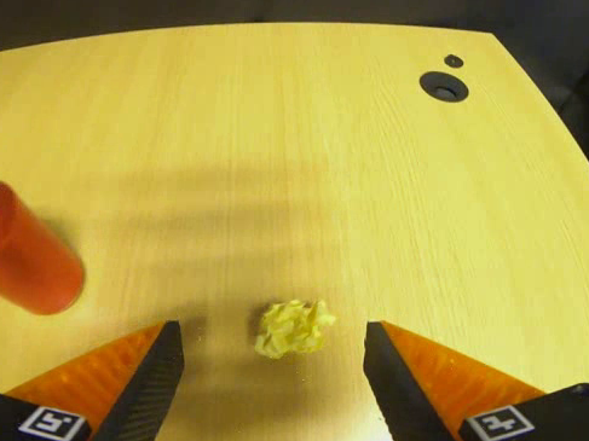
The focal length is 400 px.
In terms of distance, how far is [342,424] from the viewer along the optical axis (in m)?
0.191

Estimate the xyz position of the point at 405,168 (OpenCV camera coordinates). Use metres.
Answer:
(0.092, -0.046, 0.302)

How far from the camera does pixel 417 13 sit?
440 mm

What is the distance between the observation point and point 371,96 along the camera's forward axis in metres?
0.353

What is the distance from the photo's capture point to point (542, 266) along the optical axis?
0.251 m

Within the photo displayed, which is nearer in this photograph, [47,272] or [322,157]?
[47,272]

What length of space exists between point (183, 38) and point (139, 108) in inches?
6.19

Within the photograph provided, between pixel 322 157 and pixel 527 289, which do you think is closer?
pixel 527 289

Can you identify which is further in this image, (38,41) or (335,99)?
(38,41)

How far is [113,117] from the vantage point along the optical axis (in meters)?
0.321

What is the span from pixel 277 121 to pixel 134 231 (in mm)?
162

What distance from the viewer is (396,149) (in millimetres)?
313

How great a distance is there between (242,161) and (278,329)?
159 mm

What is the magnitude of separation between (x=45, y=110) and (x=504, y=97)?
0.508 meters

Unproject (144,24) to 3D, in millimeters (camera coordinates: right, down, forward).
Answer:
(-195, -289, 414)

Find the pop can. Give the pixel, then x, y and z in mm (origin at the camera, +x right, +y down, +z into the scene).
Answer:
[3, 243], at (-137, 18, 145)

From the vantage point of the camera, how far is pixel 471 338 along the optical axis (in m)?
0.222

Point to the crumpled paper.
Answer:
(294, 328)

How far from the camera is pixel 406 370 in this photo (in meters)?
0.115
